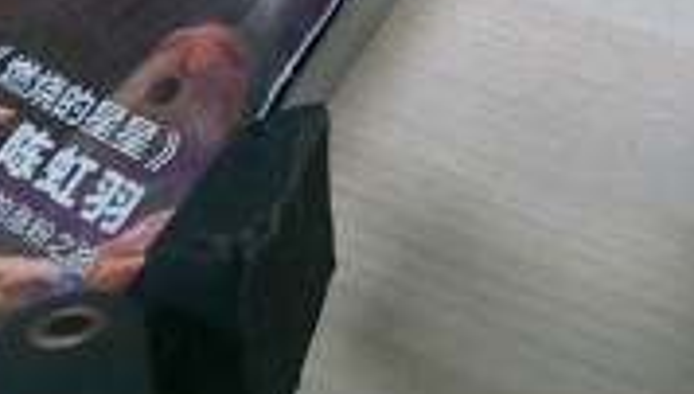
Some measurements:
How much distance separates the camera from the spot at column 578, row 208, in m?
0.118 m
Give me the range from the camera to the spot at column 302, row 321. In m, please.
0.087 m
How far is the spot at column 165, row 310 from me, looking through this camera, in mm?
71 mm
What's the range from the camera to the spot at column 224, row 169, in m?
0.085 m
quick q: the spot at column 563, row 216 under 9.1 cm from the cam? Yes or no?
No
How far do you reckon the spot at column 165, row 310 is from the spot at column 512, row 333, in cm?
5.7 cm
